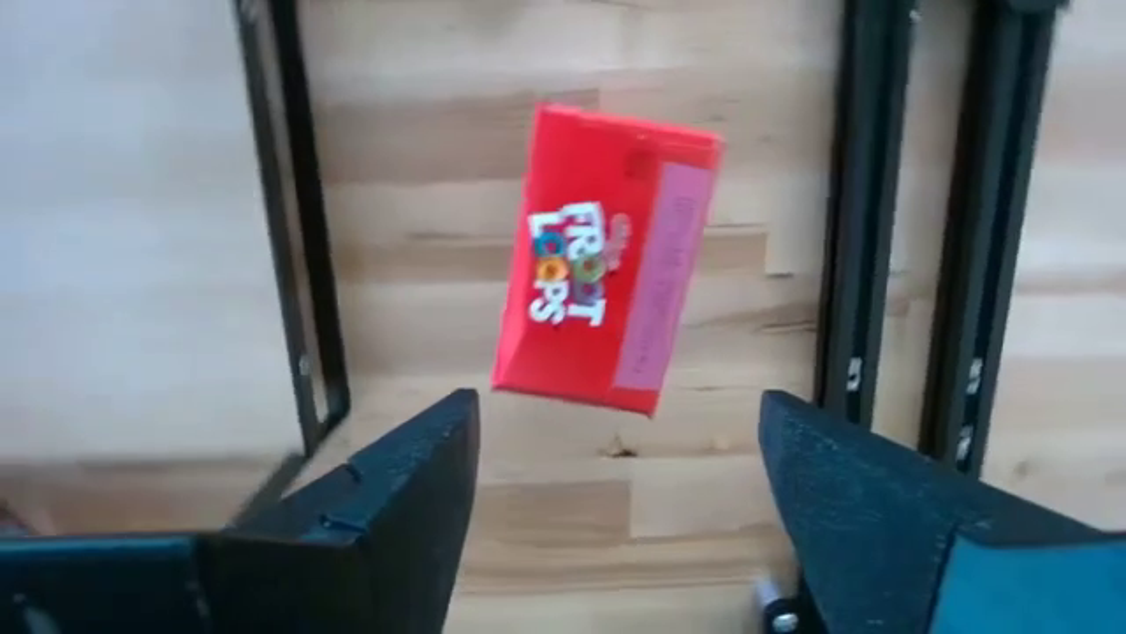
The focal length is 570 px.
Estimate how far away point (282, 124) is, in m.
0.220
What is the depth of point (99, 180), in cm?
20.3
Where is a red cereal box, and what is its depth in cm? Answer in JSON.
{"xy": [620, 178], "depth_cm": 12.8}
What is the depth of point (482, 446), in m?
0.276
